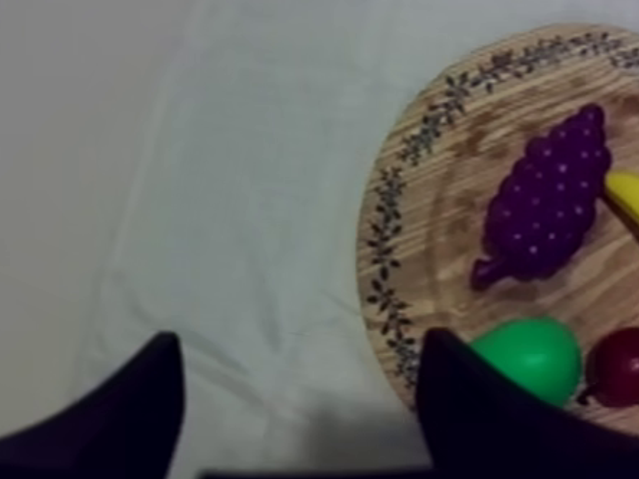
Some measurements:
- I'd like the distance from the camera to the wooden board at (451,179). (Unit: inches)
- Its depth is about 15.7in.
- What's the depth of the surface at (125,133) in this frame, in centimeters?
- 50.8cm.
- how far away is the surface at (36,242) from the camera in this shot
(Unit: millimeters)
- About 456mm.
